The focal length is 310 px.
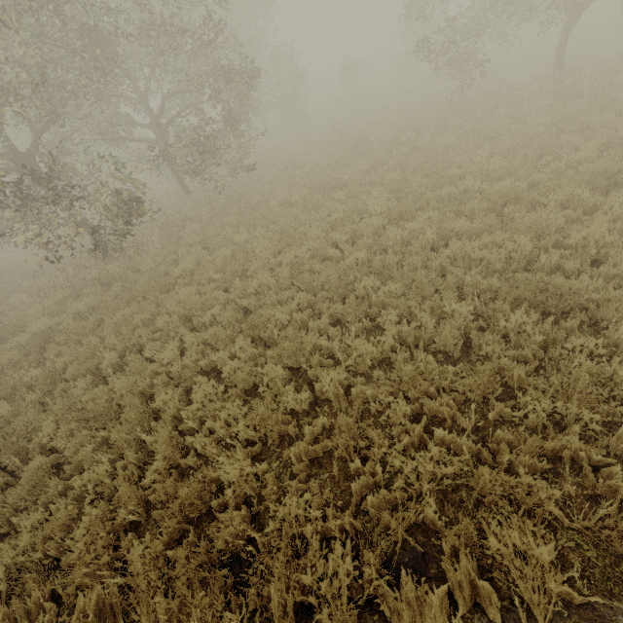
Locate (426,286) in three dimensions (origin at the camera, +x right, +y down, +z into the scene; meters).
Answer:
(2.11, -0.45, 5.70)

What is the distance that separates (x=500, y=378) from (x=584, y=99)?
12.5 meters

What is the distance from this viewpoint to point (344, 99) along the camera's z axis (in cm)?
2780

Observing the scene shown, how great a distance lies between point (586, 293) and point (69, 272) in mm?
16278

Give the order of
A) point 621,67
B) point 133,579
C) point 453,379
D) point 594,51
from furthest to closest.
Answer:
point 594,51 → point 621,67 → point 453,379 → point 133,579

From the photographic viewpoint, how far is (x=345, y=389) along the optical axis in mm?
5113

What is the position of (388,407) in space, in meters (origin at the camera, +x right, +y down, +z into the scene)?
(1.16, 1.43, 4.65)

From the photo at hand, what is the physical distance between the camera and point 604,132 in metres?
8.01

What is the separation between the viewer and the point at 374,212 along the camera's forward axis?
896 cm

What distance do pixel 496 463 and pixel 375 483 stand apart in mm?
1440

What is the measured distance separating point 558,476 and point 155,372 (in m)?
6.95

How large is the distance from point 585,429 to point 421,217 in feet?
18.3

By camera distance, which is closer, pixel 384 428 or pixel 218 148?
pixel 384 428

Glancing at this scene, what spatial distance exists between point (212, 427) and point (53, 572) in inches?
102

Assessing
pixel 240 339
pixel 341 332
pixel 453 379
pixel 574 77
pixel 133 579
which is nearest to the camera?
pixel 133 579

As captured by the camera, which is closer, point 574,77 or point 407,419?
point 407,419

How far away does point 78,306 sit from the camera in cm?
961

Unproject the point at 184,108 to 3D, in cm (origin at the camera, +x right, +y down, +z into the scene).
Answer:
(-615, -983, 1509)

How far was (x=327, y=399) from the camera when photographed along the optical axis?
5.08 metres

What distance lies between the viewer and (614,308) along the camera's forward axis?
4.28 metres

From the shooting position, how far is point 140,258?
41.4 feet

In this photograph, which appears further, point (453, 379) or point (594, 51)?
point (594, 51)
